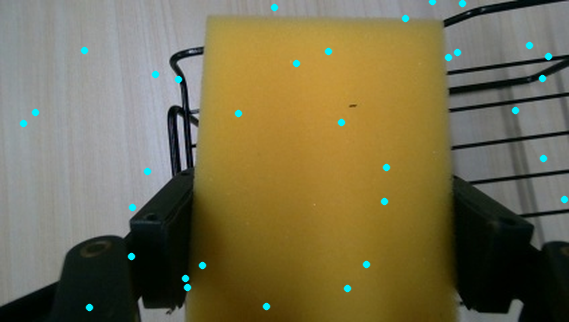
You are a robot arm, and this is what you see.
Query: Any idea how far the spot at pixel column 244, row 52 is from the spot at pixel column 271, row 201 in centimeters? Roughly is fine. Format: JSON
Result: {"estimate_cm": 4}
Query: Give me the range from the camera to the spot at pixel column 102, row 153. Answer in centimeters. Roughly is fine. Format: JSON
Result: {"estimate_cm": 18}
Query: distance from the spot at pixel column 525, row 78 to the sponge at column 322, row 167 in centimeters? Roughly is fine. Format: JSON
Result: {"estimate_cm": 17}
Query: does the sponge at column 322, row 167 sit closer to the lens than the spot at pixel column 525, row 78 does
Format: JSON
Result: {"estimate": true}
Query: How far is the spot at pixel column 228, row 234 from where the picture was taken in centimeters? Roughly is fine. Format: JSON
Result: {"estimate_cm": 7}
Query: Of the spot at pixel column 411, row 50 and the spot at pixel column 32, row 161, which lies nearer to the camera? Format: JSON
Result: {"estimate": "spot at pixel column 411, row 50"}
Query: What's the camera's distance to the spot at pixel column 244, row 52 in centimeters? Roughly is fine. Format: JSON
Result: {"estimate_cm": 7}
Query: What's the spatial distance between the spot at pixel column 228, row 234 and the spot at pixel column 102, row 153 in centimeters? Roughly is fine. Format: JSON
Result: {"estimate_cm": 15}
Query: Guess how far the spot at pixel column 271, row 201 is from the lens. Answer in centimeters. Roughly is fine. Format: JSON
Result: {"estimate_cm": 7}
